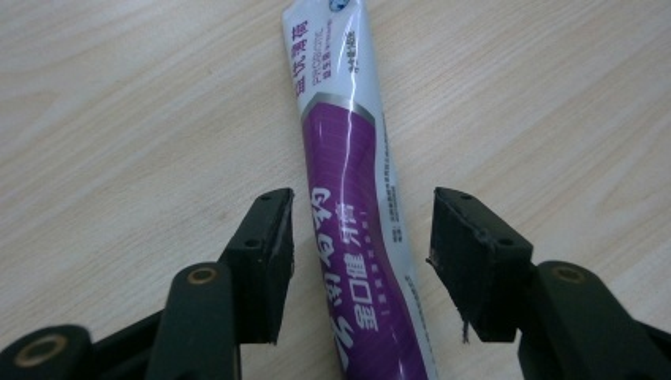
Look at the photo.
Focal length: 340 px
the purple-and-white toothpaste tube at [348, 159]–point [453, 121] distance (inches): 2.4
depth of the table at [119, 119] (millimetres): 145
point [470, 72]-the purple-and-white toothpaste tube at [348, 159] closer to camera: purple-and-white toothpaste tube at [348, 159]
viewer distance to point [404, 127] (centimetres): 14.5
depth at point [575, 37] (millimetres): 156
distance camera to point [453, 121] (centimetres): 14.6
